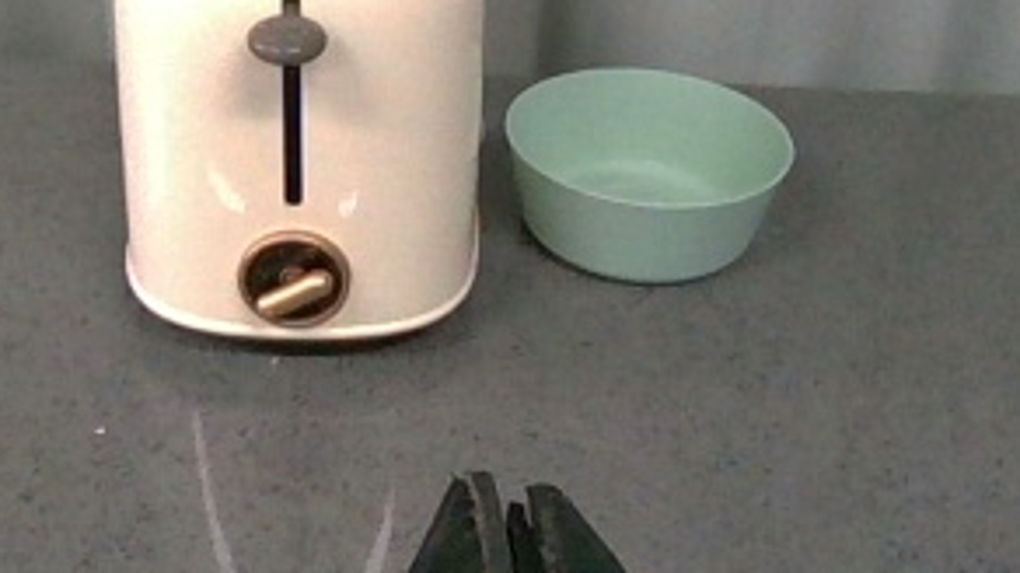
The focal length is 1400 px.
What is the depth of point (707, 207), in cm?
53.6
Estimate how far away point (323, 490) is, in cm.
46.2
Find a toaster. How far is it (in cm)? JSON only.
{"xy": [295, 33], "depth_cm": 42.8}
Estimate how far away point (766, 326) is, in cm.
54.9
